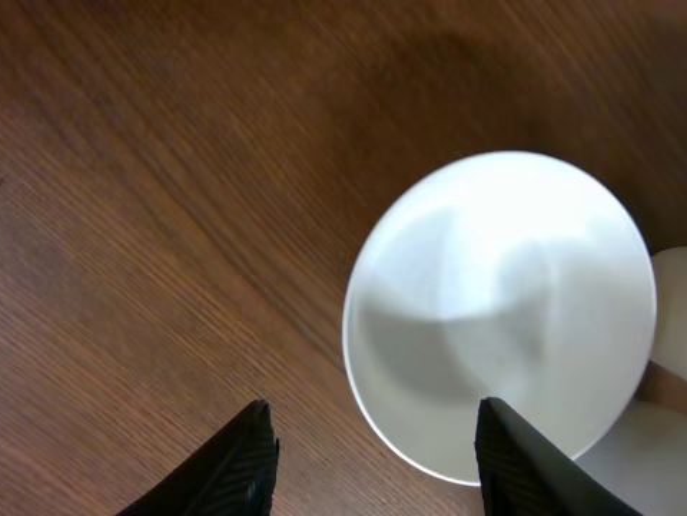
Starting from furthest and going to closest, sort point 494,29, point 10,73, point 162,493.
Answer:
point 494,29
point 10,73
point 162,493

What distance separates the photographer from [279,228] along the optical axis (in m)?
0.194

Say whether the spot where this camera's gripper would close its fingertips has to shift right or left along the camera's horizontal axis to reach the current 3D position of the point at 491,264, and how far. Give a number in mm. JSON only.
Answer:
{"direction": "right", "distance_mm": 60}

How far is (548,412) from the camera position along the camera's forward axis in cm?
19.2

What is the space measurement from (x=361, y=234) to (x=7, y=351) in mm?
143

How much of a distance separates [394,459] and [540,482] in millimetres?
161

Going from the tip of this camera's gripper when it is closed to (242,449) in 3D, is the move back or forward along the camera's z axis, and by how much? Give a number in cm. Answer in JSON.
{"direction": "back", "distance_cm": 1.9}

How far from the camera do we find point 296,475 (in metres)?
0.203

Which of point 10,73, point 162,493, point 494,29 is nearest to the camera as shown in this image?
point 162,493

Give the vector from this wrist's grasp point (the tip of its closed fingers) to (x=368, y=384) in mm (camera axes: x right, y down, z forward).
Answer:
(3, 17, 92)

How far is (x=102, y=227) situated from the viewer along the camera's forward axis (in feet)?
0.609

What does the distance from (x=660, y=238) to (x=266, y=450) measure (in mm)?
218

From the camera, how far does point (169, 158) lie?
187mm

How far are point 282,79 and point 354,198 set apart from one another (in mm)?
55

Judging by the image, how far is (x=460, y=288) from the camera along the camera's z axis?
0.673 feet

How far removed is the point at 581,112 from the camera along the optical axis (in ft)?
0.676

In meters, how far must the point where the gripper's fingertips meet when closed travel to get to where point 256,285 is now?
0.111

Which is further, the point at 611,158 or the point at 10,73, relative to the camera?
the point at 611,158

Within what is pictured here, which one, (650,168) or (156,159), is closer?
(156,159)

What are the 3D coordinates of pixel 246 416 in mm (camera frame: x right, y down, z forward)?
(-17, 29, 86)

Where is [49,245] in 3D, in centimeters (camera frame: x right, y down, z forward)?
(-11.1, -0.5, 18.4)

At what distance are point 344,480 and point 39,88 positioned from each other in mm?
198

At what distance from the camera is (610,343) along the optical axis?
181mm

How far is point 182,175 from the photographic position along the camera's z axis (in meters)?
0.188

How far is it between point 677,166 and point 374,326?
0.554 ft

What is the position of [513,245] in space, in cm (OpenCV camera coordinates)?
(7.7, -0.5, 20.4)
